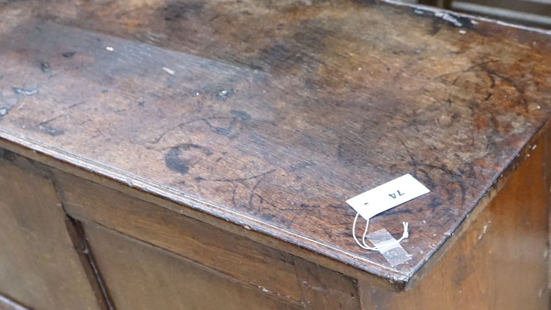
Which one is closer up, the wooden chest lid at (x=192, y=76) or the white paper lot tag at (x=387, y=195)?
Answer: the white paper lot tag
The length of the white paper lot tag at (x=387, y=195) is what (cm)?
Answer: 7.1 cm
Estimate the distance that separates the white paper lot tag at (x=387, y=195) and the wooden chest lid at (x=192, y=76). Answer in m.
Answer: 0.309 m
